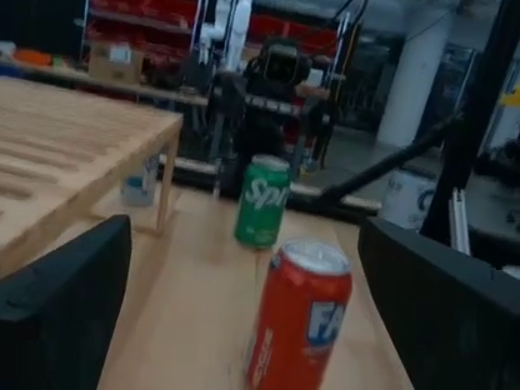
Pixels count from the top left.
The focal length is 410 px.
how long the green can near (x=264, y=191) in real life
[inches] Roughly is fine. Leave out the unit.
Answer:
5
Confirm or deny: the green can near (x=264, y=191) is wider than 1 in.
Answer:
yes
Which of the red can near (x=309, y=278) and the green can near (x=264, y=191) is at the greater distance from the camera?
Answer:
green can
Give an estimate of the distance between the green can near (x=264, y=191) and the red can near (x=309, y=278). [inches] Roughly is fine. Leave out the unit.
Answer:
11
Looking at this photo, what's the depth of the blue can near (x=139, y=184) in inches? Roughly is fine. Leave out the unit.
Answer:
25
